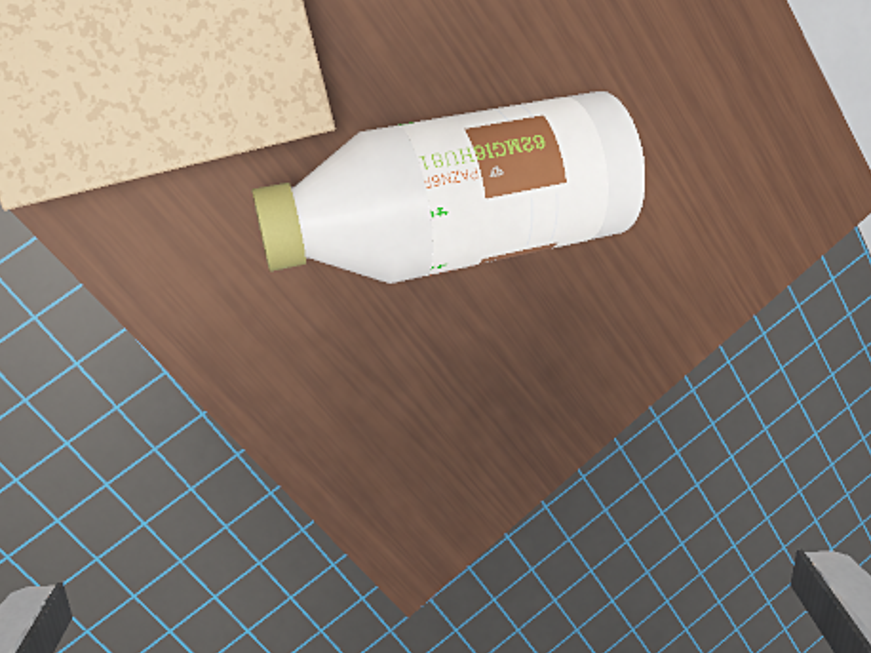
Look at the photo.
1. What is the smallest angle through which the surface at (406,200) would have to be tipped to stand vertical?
~81 deg
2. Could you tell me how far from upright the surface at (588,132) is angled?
~56 deg
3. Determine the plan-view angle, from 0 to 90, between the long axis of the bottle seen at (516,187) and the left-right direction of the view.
~9 deg
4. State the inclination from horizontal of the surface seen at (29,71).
~0 deg
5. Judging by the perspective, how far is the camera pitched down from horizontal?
~68 deg
